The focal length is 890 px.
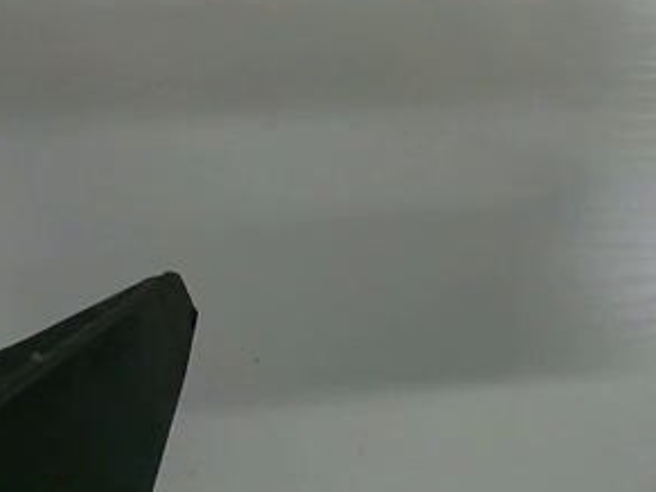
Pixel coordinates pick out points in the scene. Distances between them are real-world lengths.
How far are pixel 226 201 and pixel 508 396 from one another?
85mm

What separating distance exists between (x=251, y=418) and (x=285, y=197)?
0.062 meters

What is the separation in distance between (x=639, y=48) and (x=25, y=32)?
0.439ft

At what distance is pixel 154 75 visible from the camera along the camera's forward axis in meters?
0.202

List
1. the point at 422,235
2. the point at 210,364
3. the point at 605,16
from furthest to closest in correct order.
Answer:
the point at 210,364 > the point at 422,235 > the point at 605,16

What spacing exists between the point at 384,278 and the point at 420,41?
58 mm

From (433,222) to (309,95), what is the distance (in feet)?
0.134

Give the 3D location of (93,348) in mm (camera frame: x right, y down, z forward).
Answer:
(-30, 13, 123)

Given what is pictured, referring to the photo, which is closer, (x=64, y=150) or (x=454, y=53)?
(x=454, y=53)

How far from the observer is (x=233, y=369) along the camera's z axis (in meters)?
0.230

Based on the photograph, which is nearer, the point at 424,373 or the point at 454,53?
the point at 454,53

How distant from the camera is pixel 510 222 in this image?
8.02 inches

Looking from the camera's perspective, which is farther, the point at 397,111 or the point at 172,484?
the point at 172,484

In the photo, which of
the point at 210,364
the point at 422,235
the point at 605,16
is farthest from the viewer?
the point at 210,364

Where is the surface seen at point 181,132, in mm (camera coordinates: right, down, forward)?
(-32, -26, 207)

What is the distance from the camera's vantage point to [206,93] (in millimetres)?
202

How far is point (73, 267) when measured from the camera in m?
0.225

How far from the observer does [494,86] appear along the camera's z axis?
191mm

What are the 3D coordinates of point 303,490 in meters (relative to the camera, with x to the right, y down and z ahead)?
(-0.006, 0.064, 0.243)

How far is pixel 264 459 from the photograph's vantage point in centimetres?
24.0

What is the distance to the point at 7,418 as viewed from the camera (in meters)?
0.104

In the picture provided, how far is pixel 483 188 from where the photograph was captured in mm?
201

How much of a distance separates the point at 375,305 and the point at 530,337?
0.128 feet
